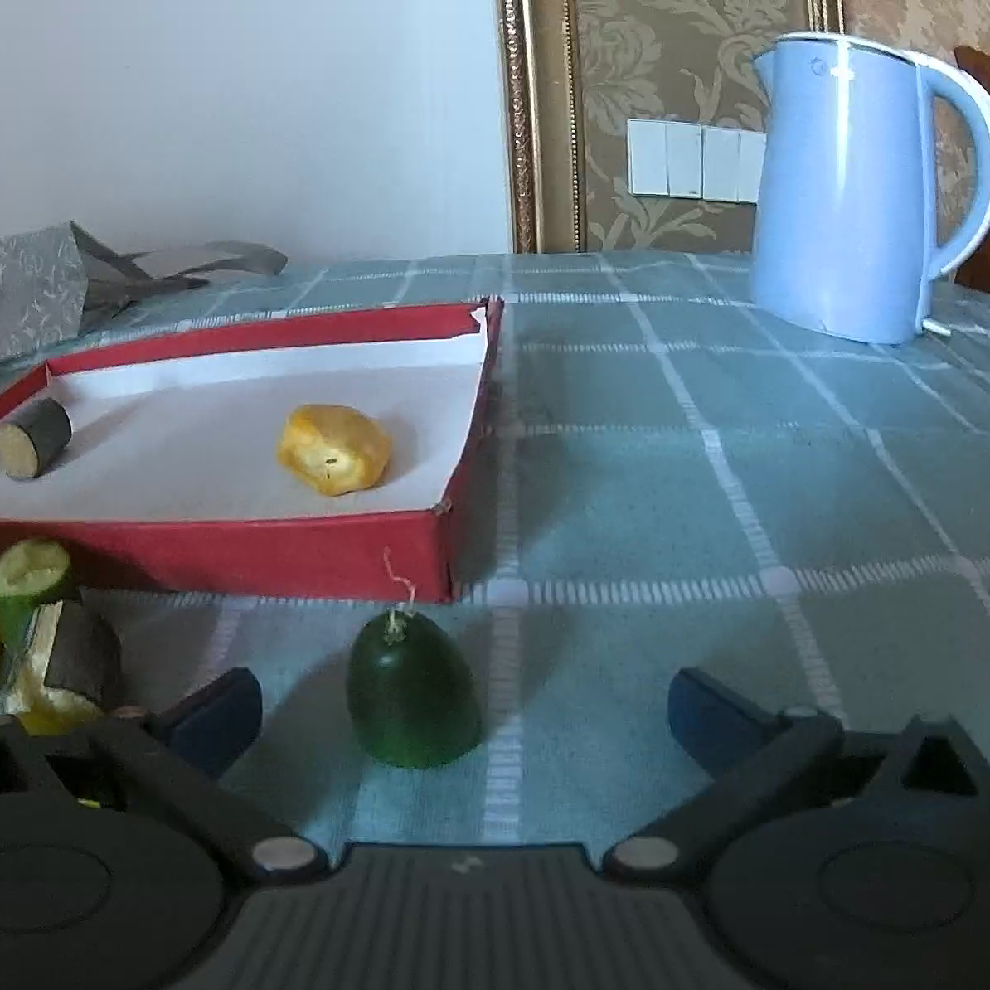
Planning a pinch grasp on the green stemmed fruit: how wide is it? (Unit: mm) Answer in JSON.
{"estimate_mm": 30}
